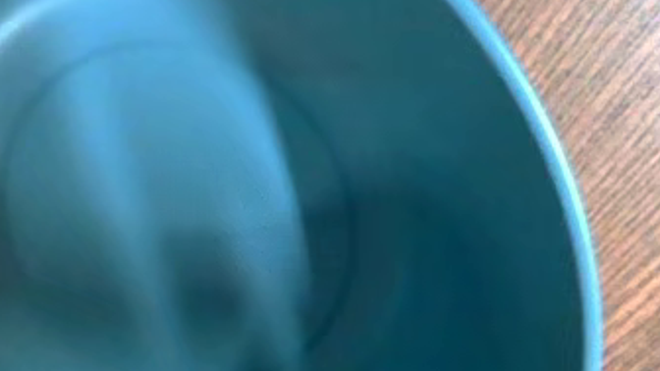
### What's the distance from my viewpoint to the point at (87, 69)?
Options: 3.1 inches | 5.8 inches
5.8 inches

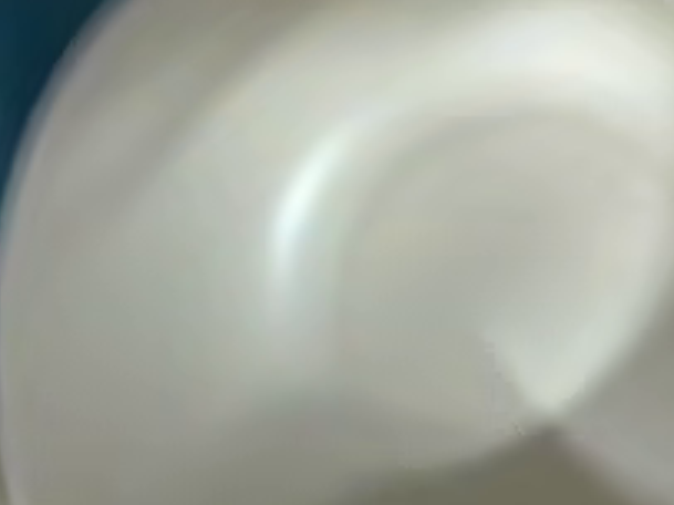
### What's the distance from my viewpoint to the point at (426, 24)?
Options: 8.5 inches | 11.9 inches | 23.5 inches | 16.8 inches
8.5 inches

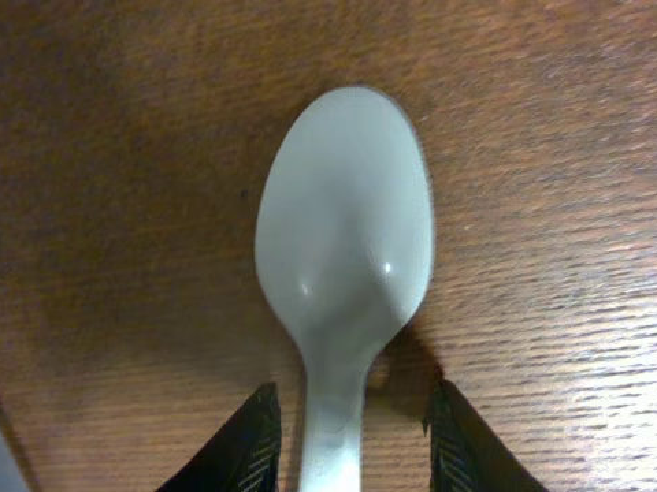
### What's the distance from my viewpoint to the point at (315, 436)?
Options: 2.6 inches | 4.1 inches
4.1 inches

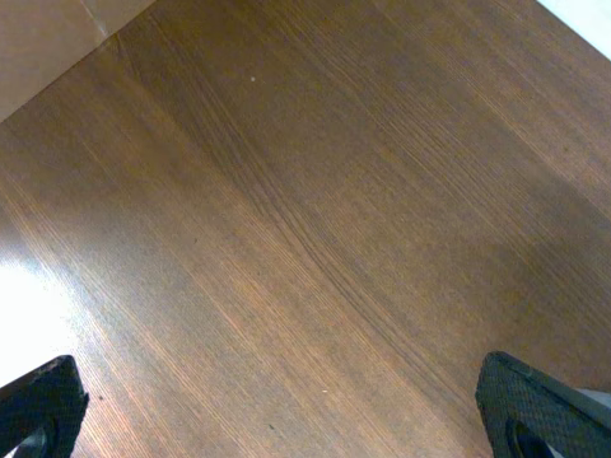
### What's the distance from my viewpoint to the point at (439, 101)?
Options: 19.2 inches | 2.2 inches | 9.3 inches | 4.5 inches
19.2 inches

